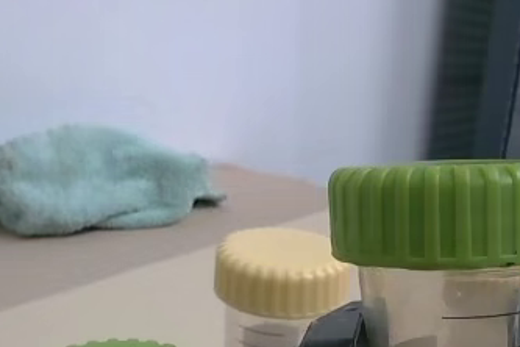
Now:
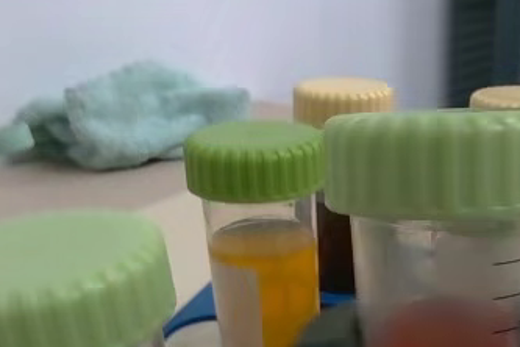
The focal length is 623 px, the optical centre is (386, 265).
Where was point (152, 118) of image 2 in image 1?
[94, 180]
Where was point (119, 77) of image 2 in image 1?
[57, 135]
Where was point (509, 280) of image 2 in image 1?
moved
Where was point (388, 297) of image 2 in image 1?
moved
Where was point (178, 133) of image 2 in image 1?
[122, 201]
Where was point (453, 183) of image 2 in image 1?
moved
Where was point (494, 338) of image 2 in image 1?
moved
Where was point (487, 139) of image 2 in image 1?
moved
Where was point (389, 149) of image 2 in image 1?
moved
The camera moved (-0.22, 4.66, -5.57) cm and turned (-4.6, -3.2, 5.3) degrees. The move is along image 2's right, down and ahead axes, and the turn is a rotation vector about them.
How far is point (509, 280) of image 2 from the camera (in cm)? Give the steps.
Match in image 1: it moved, so can't triangulate
Estimated depth ≈ 7.8 cm
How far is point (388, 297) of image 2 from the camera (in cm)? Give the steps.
Match in image 1: it moved, so can't triangulate
Estimated depth ≈ 8.3 cm
